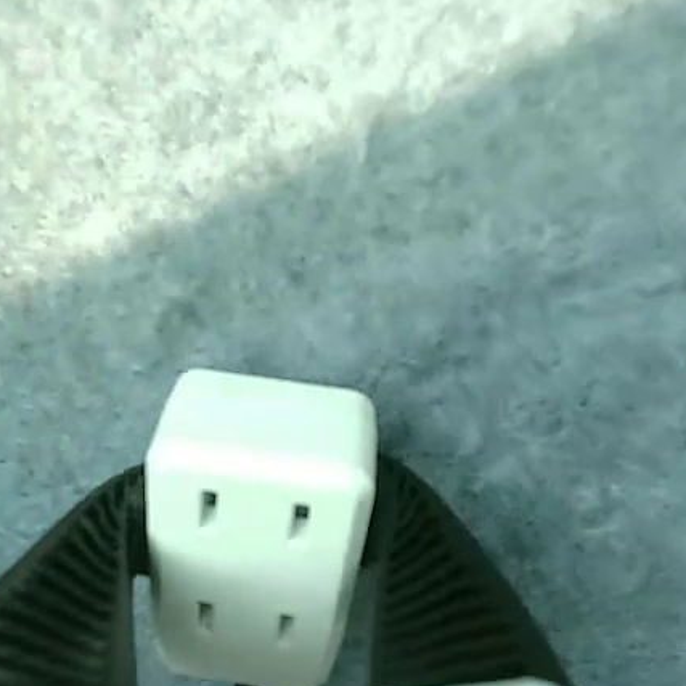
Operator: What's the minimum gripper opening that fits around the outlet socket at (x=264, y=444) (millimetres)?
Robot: About 31 millimetres.
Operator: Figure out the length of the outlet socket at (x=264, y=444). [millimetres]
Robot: About 49 millimetres.
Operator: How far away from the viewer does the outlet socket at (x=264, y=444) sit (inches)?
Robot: About 3.9 inches.
